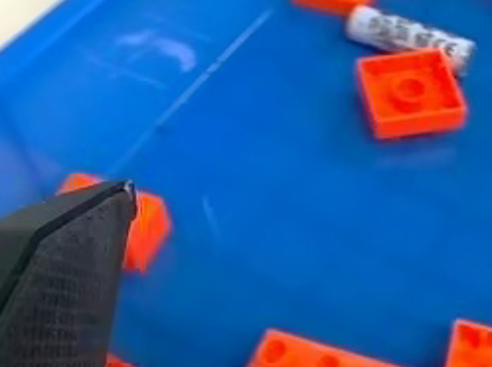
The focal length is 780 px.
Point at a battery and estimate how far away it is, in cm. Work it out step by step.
Position in the image: (384, 32)
Opposite edges: (346, 19), (469, 57)
Size in the image = sqrt((469 - 346)^2 + (57 - 19)^2) = 129 px
Actual size ≈ 4.6 cm
Distance from the camera = focal length * actual size / size in the image = 780 * 4.6 / 129 = 27.8 cm
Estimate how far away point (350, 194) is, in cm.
23.9
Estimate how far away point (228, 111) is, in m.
0.26
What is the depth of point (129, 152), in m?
0.25
